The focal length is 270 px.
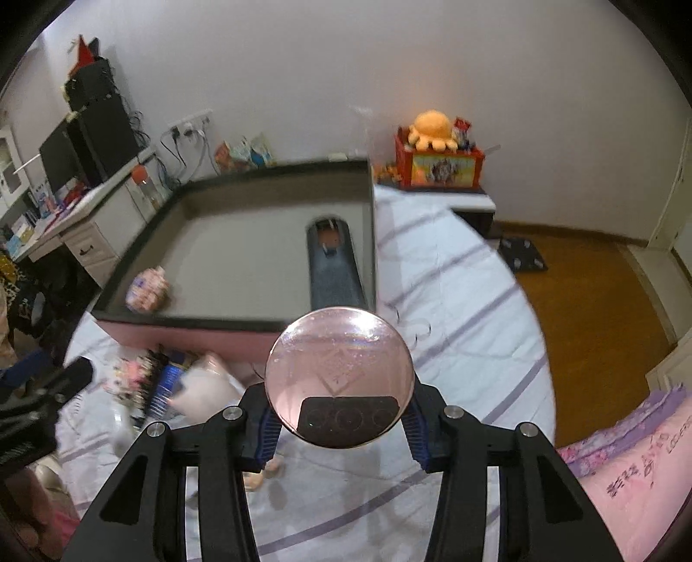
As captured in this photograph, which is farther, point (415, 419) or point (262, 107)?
point (262, 107)

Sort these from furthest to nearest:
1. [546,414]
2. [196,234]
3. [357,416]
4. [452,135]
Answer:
[452,135] → [196,234] → [546,414] → [357,416]

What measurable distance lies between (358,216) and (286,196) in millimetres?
107

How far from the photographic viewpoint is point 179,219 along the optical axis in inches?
13.10

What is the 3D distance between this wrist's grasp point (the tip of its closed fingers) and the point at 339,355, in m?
0.050

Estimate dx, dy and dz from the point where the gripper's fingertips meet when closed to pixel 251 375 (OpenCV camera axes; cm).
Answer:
(-7.2, 2.6, 6.9)

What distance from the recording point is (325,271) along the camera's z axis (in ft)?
0.771

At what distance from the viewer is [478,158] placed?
80.7 cm

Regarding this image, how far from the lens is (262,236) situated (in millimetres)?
301

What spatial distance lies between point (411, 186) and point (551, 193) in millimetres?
968

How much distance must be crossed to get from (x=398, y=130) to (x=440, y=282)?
100.9 cm

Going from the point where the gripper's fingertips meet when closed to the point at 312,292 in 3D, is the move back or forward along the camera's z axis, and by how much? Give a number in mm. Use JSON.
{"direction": "forward", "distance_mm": 101}

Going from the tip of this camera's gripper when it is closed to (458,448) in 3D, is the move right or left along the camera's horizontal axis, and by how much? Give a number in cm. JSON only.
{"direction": "right", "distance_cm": 3.1}

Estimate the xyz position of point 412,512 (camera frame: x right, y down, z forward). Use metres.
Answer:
(0.045, 0.135, 0.122)

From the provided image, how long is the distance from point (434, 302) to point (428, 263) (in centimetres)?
4.8

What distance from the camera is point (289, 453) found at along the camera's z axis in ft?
0.513

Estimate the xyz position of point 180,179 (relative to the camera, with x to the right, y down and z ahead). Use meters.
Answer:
(-0.821, -0.600, 1.092)

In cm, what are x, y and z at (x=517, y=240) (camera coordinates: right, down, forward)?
(102.6, -32.8, 128.0)

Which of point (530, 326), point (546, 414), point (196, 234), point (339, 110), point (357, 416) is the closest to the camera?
point (357, 416)

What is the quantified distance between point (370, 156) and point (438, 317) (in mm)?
999

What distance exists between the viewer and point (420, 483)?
134 millimetres

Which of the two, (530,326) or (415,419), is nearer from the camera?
(415,419)

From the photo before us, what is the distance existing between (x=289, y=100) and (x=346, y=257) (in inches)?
39.36

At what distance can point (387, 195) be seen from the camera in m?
0.338

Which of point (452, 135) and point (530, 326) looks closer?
point (530, 326)

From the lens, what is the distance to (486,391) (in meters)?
0.166

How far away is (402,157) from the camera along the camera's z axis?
0.909 metres
